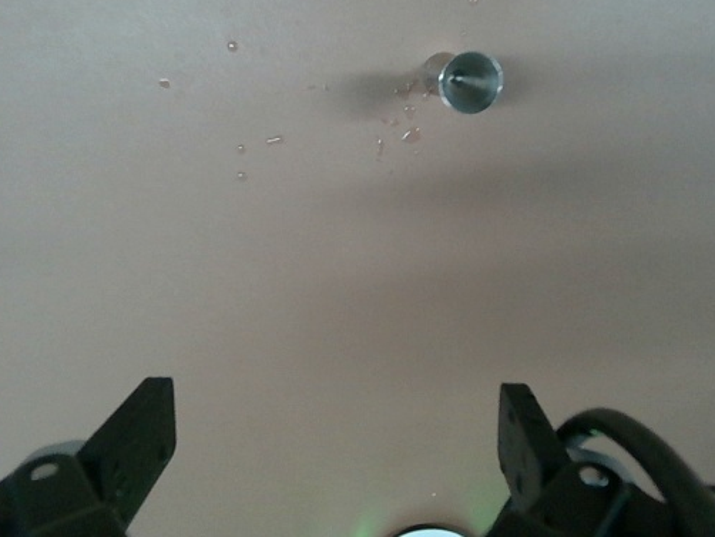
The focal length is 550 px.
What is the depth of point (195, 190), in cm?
55.6
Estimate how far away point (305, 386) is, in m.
0.62
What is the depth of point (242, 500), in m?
0.66
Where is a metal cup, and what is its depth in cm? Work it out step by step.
Position in the image: (467, 80)
Edge pixels: (462, 53), (462, 111)
Apparent size = 111 − 53 = 58 px
Actual size ≈ 4.5 cm
Distance from the camera = focal length × actual size ÷ apparent size = 550 × 4.5 ÷ 58 = 42.7 cm
